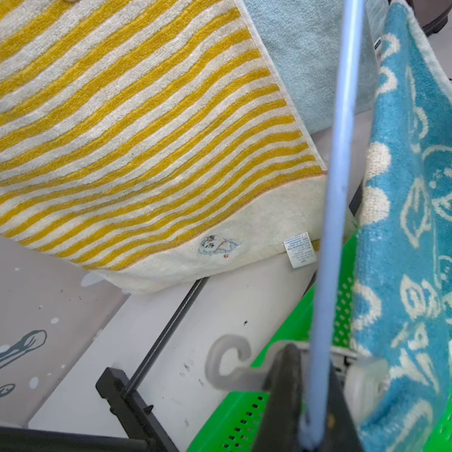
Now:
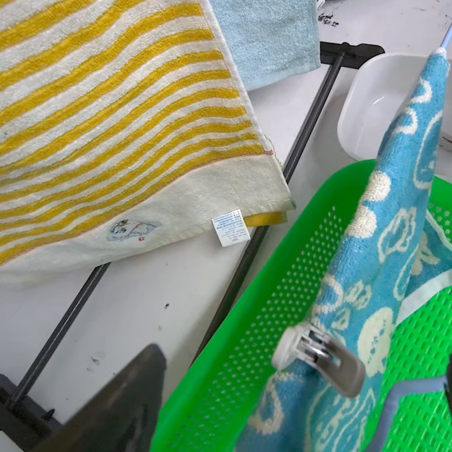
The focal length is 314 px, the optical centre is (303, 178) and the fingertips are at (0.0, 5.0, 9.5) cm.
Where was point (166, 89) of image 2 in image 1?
[239, 119]
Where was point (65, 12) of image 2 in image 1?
[170, 65]
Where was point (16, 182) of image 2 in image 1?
[138, 194]
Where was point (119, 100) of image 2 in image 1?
[205, 129]
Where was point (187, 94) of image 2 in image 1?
[255, 124]
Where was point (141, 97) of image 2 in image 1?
[221, 127]
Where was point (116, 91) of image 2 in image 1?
[203, 122]
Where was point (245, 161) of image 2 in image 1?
[307, 182]
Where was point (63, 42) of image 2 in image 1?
[169, 86]
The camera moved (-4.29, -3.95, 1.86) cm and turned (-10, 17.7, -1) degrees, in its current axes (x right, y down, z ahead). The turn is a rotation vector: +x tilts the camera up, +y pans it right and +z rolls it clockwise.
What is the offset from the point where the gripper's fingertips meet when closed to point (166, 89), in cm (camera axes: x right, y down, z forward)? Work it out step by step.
Same point in image 1: (239, 119)
Lens distortion: small
Without the rotation = (239, 119) rotated by (10, -17.7, 1) degrees = (122, 45)
Disparity in x = 122 - 166 = -44 px
Pixels from centre = 122 - 303 = -181 px
Depth = (focal length * move right - pixels from centre * move ahead) / disparity = (314 * (-4.29) - (-181) * 1.86) / (-44) = (-1347.06 - (-336.66)) / (-44) = -1010.4 / (-44) = 23.0 cm
Right of the camera ≈ -10.1 cm
Down from the camera ≈ -6.1 cm
From the fingertips = (right, down, depth) - fingertips = (-10.1, -6.1, 23.0) - (0.0, 5.0, 9.5) = (-10.1, -11.1, 13.5) cm
If I closed now, would that point be between the fingertips? no
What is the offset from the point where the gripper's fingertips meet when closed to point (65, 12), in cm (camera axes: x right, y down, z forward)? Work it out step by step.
Same point in image 1: (170, 65)
Lens distortion: small
Without the rotation = (170, 65) rotated by (10, -17.7, 1) degrees = (14, -42)
Disparity in y = -42 - 12 = -54 px
Pixels from centre = -42 - 178 = -220 px
Depth = (focal length * move down - pixels from centre * move ahead) / disparity = (314 * (-3.95) - (-220) * 1.86) / (-54) = (-1240.3 - (-409.2)) / (-54) = -831.1 / (-54) = 15.4 cm
Right of the camera ≈ -11.7 cm
Down from the camera ≈ -7.6 cm
From the fingertips = (right, down, depth) - fingertips = (-11.7, -7.6, 15.4) - (0.0, 5.0, 9.5) = (-11.7, -12.6, 5.9) cm
If I closed now, would that point be between the fingertips? no
